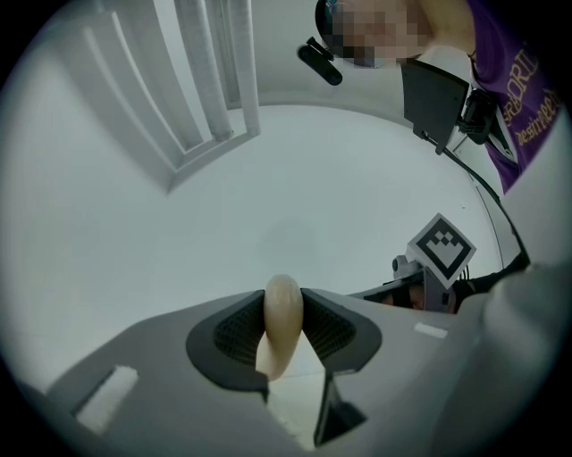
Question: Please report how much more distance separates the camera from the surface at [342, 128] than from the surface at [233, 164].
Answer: roughly 16.8 centimeters

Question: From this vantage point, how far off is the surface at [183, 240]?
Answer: roughly 52.1 centimeters

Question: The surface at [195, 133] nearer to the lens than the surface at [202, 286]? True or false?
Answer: false

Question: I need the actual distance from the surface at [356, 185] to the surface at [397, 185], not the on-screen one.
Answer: roughly 29.8 centimeters

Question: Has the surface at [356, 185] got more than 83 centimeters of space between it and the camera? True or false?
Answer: false

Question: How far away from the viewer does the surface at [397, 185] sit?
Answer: roughly 65.3 centimeters

